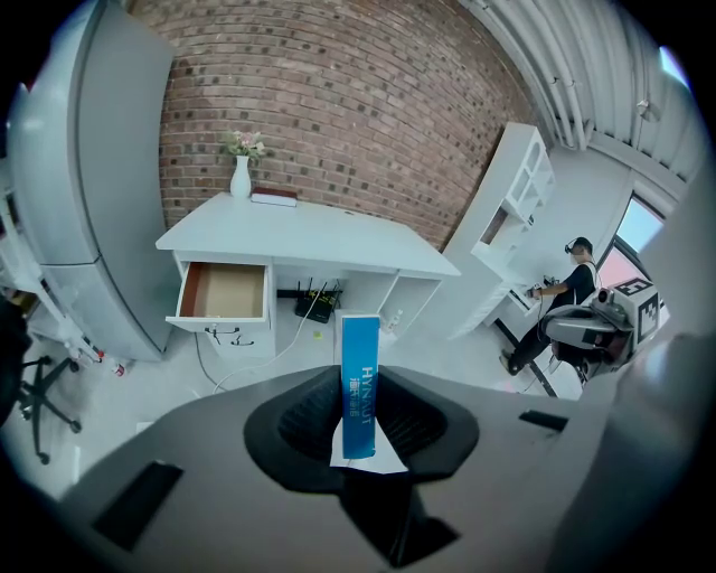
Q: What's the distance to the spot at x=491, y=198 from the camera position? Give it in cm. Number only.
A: 110.8
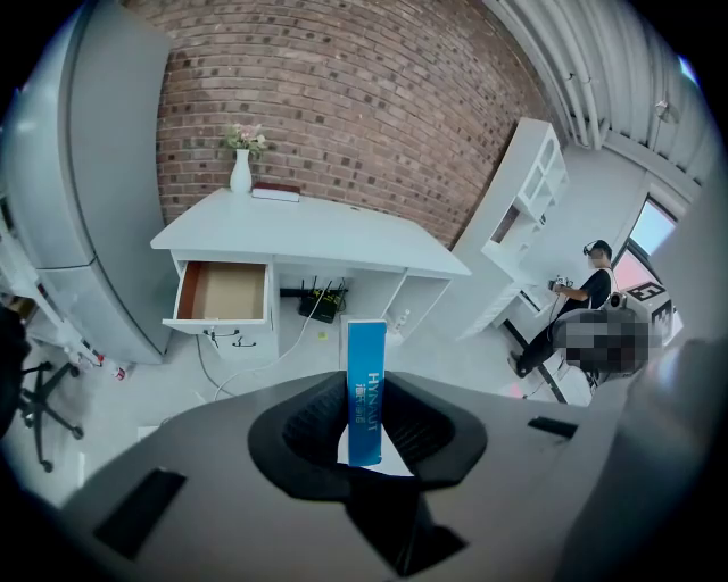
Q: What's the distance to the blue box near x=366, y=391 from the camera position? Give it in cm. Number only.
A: 9.6
